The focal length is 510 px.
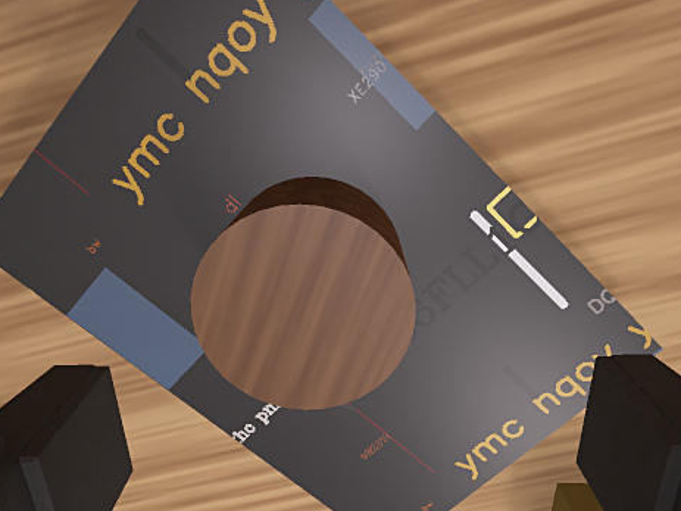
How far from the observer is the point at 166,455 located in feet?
0.652

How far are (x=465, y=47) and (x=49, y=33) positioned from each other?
121 millimetres

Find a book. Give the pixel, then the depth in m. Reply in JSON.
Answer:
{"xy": [252, 120], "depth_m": 0.139}

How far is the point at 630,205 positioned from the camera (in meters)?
0.163

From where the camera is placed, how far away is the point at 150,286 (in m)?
0.155

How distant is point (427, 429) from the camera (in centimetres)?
16.8

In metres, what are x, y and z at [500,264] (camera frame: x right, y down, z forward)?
(0.047, 0.003, 0.149)

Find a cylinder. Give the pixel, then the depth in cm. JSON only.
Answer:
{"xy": [305, 296], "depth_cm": 11.6}

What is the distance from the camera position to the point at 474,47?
150mm

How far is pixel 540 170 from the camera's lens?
160mm

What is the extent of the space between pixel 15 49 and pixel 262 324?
0.114 meters

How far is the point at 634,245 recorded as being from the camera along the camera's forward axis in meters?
0.167

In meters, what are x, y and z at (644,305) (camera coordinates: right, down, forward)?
(0.105, 0.017, 0.173)

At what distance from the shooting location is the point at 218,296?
117 mm

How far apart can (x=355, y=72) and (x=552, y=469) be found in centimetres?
16.6
